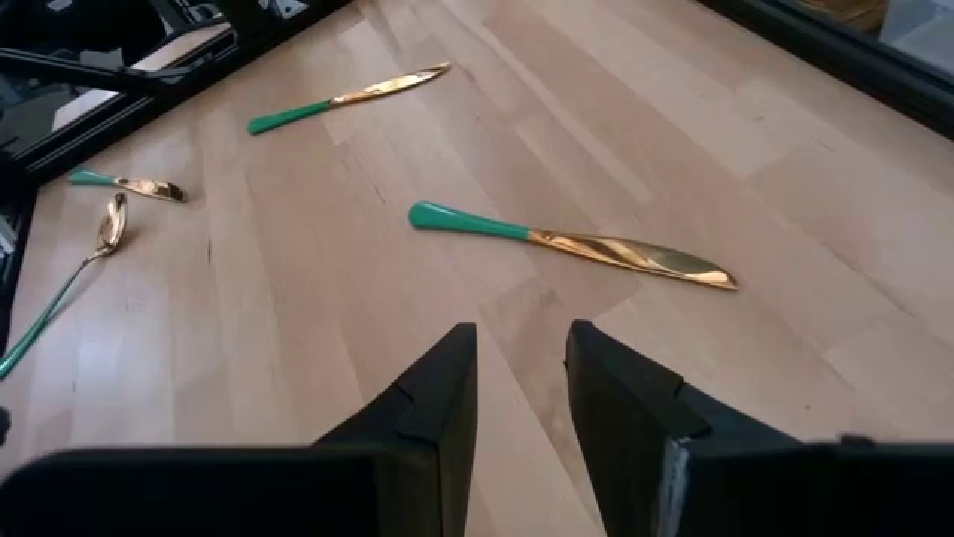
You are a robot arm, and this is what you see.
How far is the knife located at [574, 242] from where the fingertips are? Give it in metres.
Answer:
~0.219 m
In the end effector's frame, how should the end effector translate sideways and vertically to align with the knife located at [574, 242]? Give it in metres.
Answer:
0.053 m to the right / 0.040 m down
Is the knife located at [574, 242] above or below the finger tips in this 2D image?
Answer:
above
